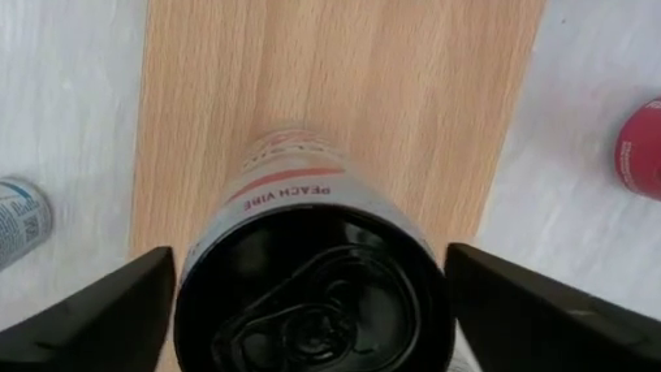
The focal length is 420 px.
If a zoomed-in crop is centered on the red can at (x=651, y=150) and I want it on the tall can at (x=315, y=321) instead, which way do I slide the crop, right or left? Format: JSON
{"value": "left"}
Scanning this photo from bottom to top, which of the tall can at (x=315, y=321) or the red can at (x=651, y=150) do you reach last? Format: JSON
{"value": "the red can"}
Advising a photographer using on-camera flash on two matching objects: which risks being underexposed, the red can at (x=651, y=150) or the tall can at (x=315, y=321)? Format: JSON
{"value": "the red can"}
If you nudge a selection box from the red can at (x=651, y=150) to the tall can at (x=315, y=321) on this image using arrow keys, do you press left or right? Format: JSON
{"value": "left"}
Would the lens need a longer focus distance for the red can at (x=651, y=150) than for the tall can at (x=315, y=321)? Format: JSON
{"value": "yes"}
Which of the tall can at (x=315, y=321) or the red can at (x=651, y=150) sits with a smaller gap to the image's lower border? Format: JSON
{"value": "the tall can"}
